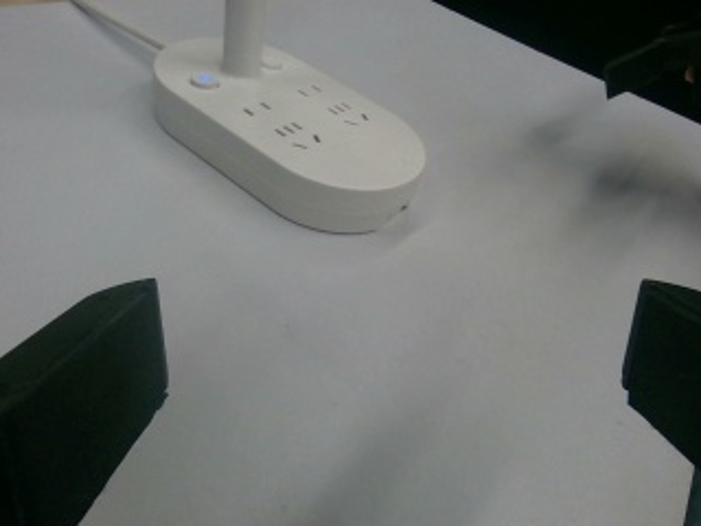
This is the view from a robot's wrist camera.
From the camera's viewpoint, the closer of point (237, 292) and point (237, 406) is point (237, 406).
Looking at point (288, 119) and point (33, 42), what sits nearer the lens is point (288, 119).
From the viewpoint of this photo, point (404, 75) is 41cm away.
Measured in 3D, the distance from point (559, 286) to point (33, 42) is 37cm.
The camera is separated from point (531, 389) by 21cm.
